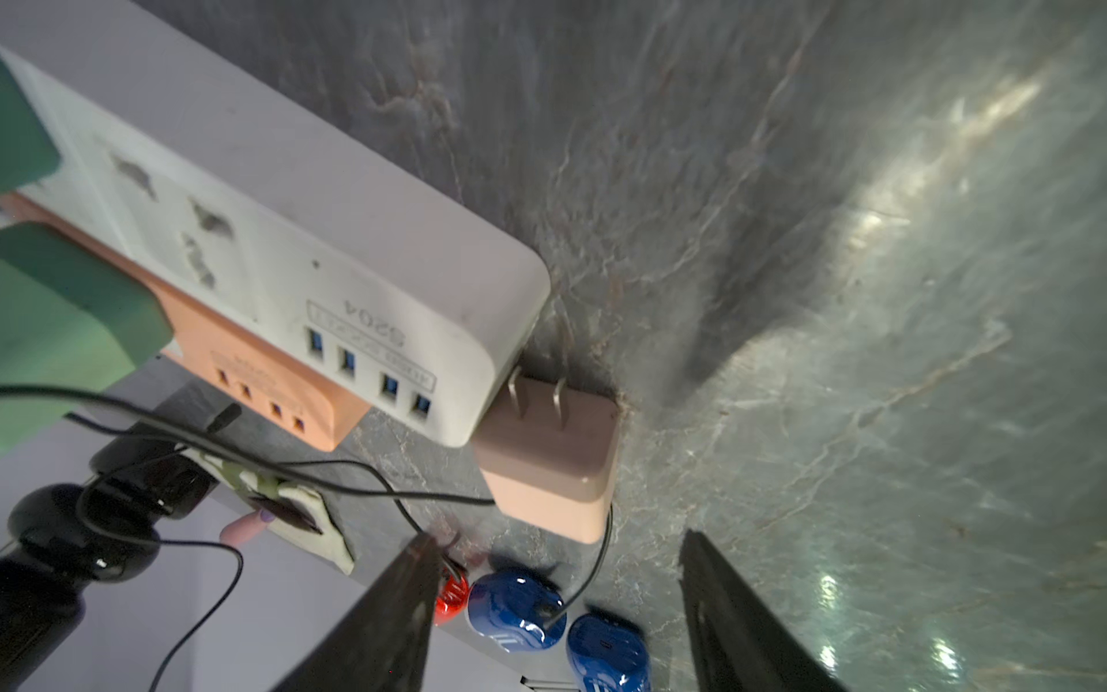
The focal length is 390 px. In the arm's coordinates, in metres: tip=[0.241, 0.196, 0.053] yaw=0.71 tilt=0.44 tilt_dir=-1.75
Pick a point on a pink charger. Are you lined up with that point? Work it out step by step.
Pink charger: pixel (552, 461)
Spot straight below the gripper: (581, 488)
Gap right in the picture ≈ -0.009 m
Gap up in the picture ≈ 0.005 m
Picture right, in the arm's axes = (cos(yaw), sin(yaw)) = (cos(0.71), sin(0.71)) = (0.758, 0.652)
Picture up, in the arm's axes = (-sin(yaw), cos(yaw)) = (-0.652, 0.758)
Move = gap right * picture right + gap up * picture up = -0.009 * (0.758, 0.652) + 0.005 * (-0.652, 0.758) = (-0.010, -0.002) m
Target = tip + move = (0.241, 0.196) + (-0.010, -0.002) = (0.231, 0.194) m
Distance to move = sqrt((-0.010)^2 + (-0.002)^2) = 0.010 m
Lined up (within 0.02 m)? 0.010 < 0.02, so yes
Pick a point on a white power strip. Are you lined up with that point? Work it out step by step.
White power strip: pixel (335, 281)
Spot straight below the gripper: (581, 488)
Gap right in the picture ≈ -0.054 m
Gap up in the picture ≈ 0.055 m
Picture right, in the arm's axes = (cos(yaw), sin(yaw)) = (cos(0.71), sin(0.71)) = (0.758, 0.652)
Picture up, in the arm's axes = (-sin(yaw), cos(yaw)) = (-0.652, 0.758)
Move = gap right * picture right + gap up * picture up = -0.054 * (0.758, 0.652) + 0.055 * (-0.652, 0.758) = (-0.077, 0.006) m
Target = tip + move = (0.241, 0.196) + (-0.077, 0.006) = (0.164, 0.202) m
Distance to move = sqrt((-0.077)^2 + 0.006^2) = 0.077 m
Lined up (within 0.02 m)? 0.077 >= 0.02, so no
